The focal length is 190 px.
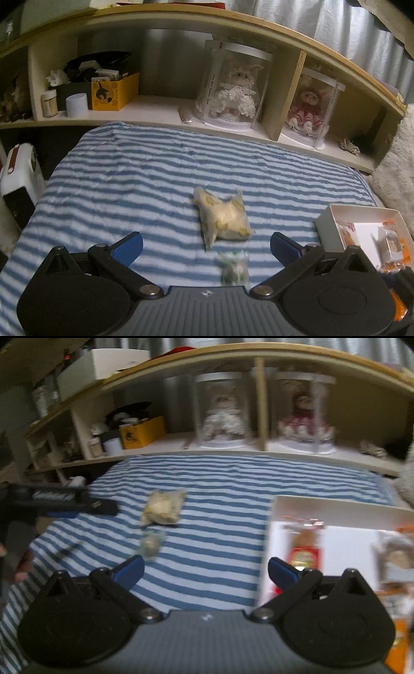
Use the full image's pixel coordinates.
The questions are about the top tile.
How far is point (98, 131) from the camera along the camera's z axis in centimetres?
38.4

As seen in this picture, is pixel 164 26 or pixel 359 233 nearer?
pixel 359 233

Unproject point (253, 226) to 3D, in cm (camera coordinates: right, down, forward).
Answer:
(7.1, 5.6, 28.0)

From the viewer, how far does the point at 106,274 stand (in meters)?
0.07

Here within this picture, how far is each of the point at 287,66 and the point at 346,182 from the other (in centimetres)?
34.0

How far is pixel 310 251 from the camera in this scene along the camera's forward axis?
86mm

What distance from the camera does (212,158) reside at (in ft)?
1.21

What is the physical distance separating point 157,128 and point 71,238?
0.984 feet

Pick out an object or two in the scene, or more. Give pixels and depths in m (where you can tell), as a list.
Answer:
- small clear packet (233, 268)
- blue-and-white striped blanket (145, 181): 0.287 m
- white cup (76, 104): 0.400 m
- yellow box (113, 92): 0.430 m
- small jar (49, 103)
- wooden shelf (165, 110): 0.498 m

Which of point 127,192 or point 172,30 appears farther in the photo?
point 172,30

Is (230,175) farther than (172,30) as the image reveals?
No

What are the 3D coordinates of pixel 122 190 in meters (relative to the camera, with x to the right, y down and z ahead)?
(-0.123, 0.002, 0.265)

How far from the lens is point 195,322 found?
46 mm

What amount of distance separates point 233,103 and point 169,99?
10.18 inches

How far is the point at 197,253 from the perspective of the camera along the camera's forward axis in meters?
0.23

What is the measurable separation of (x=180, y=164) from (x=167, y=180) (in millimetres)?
47

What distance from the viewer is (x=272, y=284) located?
64mm

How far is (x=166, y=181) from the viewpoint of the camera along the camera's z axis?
30.1cm
